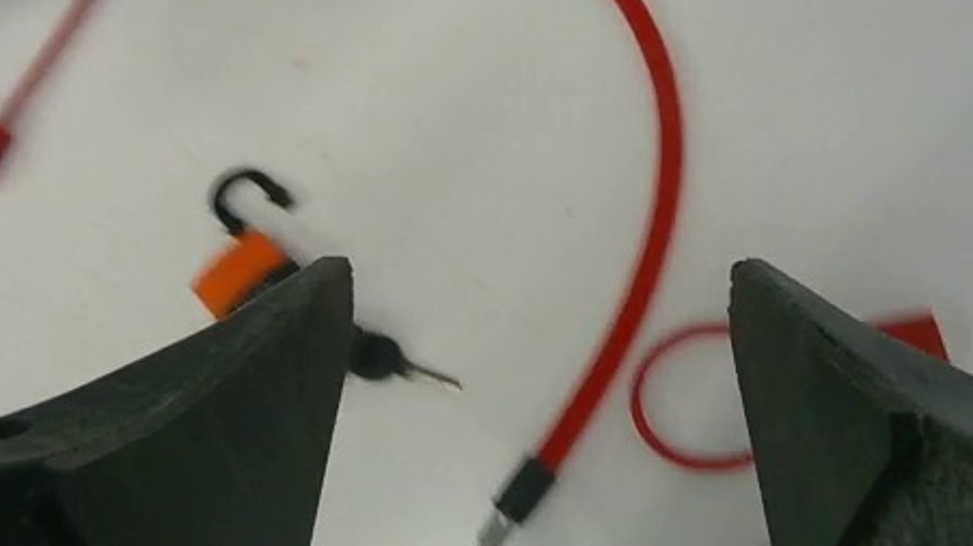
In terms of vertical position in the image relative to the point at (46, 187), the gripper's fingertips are further down.
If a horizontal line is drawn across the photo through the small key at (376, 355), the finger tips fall above it.
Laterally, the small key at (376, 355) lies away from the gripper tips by 7.7 cm to the left.
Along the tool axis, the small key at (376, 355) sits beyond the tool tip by 10.4 cm.
